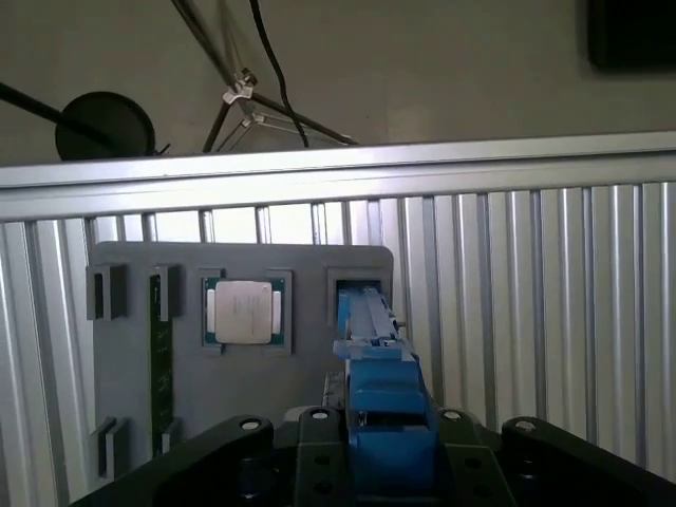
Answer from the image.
Prompt: At what distance from the camera does the holder plate located at (x=127, y=263) appear?
Response: 28.0 centimeters.

Prompt: At what distance from the camera does the small square silver chip located at (x=243, y=312) appear?
Response: 27.5 centimeters.

Prompt: At what distance from the camera does the spot at pixel (x=271, y=75) appear?
Response: 107.1 centimeters.

Prompt: At what distance from the camera does the green memory stick located at (x=160, y=350) appear?
Response: 26.9 centimeters.

Prompt: At what distance from the camera does the spot at pixel (x=624, y=286) appear?
Response: 31.3 centimeters.

Prompt: At what distance from the camera does the spot at pixel (x=144, y=141) appear?
Response: 104.7 centimeters.

